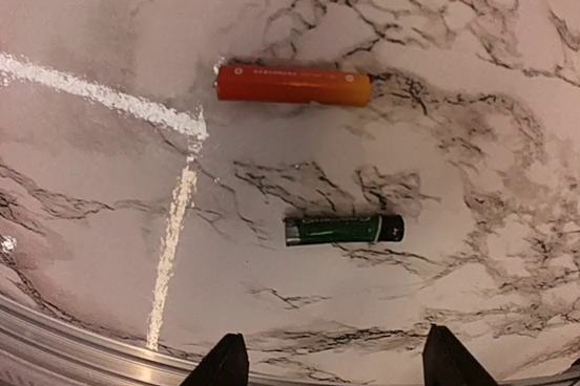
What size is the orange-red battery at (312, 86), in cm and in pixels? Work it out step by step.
Real size ≈ 4.2 cm
Edge pixels: (216, 81), (370, 89)
Apparent size = √((370 − 216)² + (89 − 81)²) = 154 px
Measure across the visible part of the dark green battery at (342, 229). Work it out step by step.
Real size ≈ 4.2 cm
Edge pixels: (285, 232), (403, 227)
Apparent size = √((403 − 285)² + (232 − 227)²) = 118 px
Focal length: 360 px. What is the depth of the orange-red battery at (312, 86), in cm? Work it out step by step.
Distance from the camera = focal length × real size / apparent size = 360 × 4.2 / 154 = 9.8 cm
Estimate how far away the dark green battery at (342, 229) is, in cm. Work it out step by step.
Distance from the camera = focal length × real size / apparent size = 360 × 4.2 / 118 = 12.8 cm
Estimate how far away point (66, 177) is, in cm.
10.8
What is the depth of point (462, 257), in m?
0.150
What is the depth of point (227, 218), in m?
0.125
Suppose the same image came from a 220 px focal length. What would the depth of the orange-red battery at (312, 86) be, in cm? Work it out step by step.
Distance from the camera = focal length × real size / apparent size = 220 × 4.2 / 154 = 6.0 cm
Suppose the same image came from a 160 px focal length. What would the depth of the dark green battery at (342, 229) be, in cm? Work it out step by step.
Distance from the camera = focal length × real size / apparent size = 160 × 4.2 / 118 = 5.7 cm
